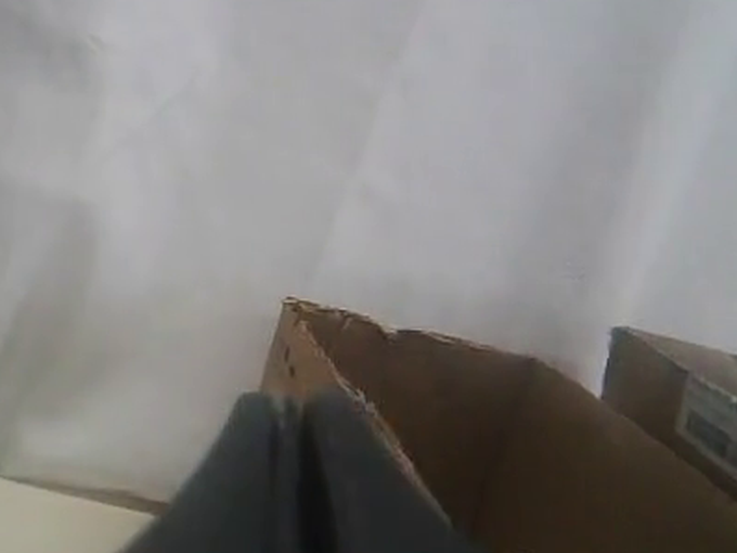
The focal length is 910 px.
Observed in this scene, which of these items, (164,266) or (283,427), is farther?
(164,266)

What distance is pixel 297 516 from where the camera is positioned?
102mm

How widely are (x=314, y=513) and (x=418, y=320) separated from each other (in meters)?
0.595

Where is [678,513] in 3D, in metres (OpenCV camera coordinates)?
(0.171, 0.131, 0.528)

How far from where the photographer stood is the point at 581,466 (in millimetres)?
605

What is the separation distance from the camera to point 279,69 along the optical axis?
0.603 meters

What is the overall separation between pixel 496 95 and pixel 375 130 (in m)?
0.090

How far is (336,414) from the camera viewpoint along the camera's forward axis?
0.359ft

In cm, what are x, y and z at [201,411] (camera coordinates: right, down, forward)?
(-12.2, 9.9, 66.5)

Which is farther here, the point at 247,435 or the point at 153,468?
the point at 153,468

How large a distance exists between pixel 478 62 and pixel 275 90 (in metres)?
0.143

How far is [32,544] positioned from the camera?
22.57 inches

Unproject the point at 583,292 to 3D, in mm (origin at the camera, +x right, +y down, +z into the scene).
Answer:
(165, 12, 719)

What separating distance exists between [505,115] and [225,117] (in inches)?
7.88

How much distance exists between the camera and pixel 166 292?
63.0 centimetres

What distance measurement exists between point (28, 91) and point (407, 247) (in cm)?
28.1

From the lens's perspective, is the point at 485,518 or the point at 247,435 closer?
the point at 247,435

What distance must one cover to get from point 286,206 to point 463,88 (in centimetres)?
14.8

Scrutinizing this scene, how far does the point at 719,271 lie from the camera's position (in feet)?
2.441

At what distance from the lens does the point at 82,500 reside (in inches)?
25.45

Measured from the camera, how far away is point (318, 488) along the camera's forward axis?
94 millimetres
